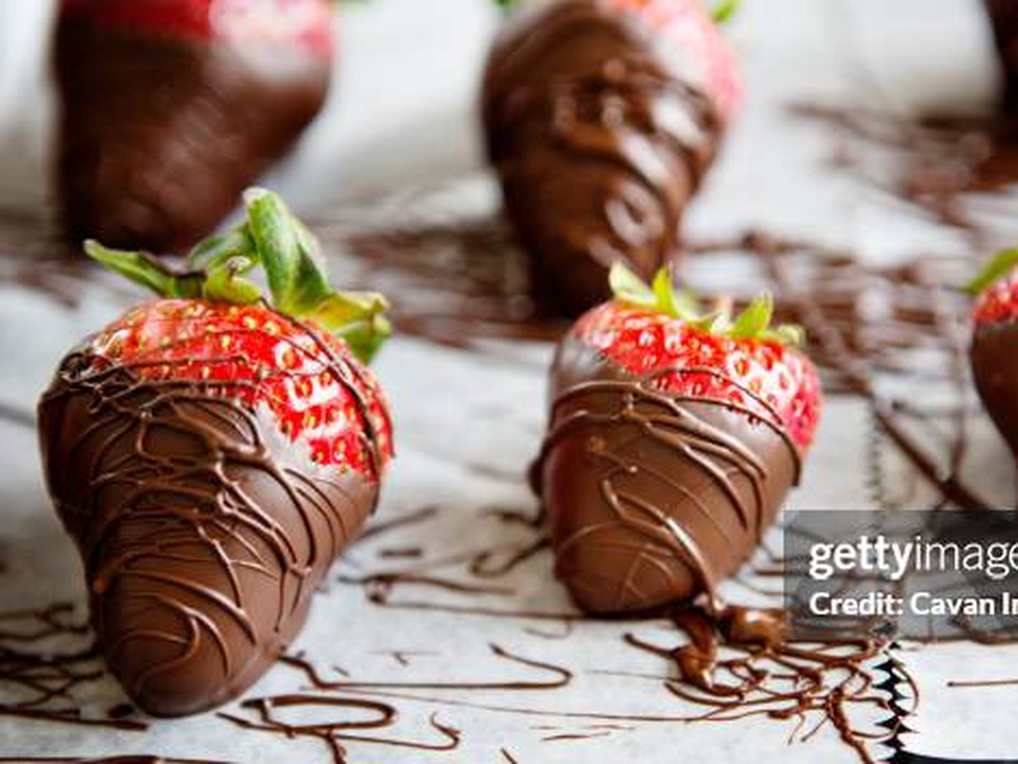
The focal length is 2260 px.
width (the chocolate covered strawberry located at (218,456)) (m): 0.035
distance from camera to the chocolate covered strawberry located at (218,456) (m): 0.231
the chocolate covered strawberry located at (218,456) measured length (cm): 5.5
